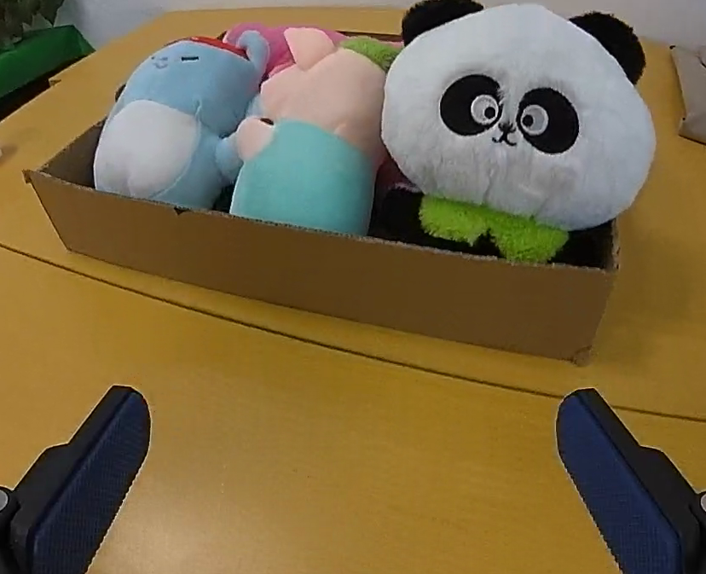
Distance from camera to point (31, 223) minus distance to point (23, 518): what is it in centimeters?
About 40.3 centimetres further away.
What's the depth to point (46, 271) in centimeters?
It's roughly 41.5 centimetres from the lens.
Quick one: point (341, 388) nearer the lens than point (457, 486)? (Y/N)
N
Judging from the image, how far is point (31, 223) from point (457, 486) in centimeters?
About 47.2 centimetres apart.
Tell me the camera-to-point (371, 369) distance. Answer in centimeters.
It's 32.6 centimetres away.
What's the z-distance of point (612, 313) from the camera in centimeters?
The camera is 34.2 centimetres from point (612, 313).
